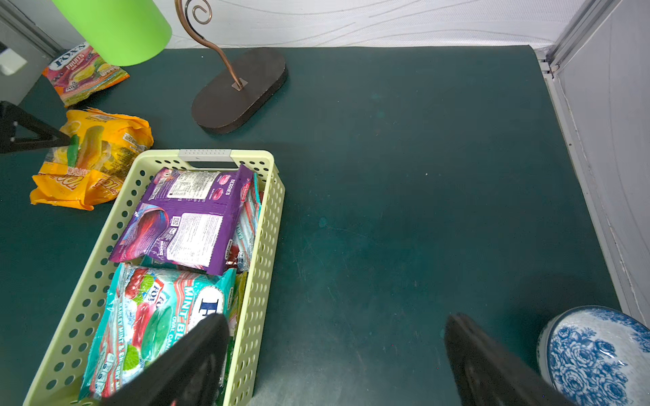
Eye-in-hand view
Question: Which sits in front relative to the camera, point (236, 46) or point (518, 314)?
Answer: point (518, 314)

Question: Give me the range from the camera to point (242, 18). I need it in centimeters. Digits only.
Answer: 50.8

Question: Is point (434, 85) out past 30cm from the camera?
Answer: yes

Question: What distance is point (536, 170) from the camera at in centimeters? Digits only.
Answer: 36.5

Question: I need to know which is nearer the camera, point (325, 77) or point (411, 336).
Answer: point (411, 336)

